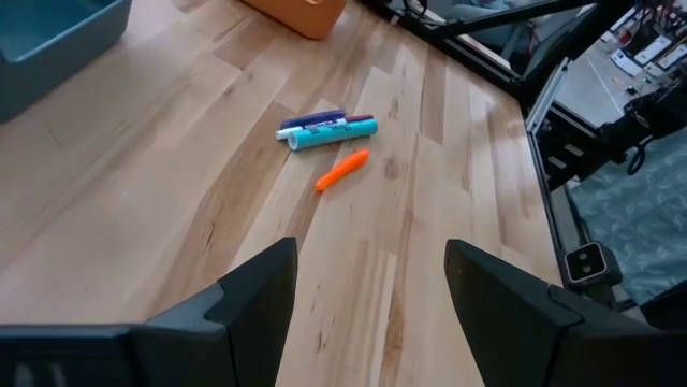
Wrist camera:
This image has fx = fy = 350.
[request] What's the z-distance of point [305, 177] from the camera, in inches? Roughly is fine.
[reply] 13 inches, roughly.
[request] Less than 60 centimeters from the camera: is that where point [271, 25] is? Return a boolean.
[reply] true
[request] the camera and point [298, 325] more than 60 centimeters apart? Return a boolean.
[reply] false
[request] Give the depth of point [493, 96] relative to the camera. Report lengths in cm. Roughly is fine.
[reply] Looks like 68 centimeters.
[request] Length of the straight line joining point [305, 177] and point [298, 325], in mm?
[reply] About 140 millimeters apart.
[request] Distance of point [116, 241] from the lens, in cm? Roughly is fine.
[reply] 23 centimeters, roughly.
